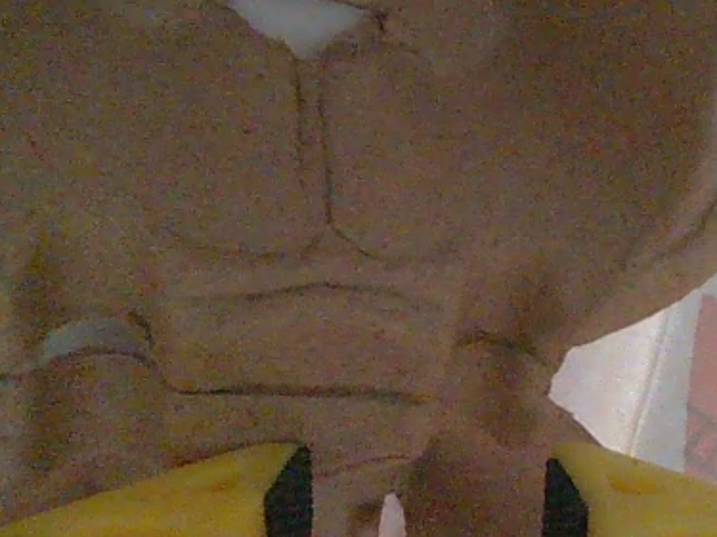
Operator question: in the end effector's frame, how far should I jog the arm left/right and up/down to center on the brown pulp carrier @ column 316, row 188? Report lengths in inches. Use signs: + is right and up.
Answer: (-0.6, 1.2)
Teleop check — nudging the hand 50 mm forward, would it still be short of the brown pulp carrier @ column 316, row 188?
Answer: Nope
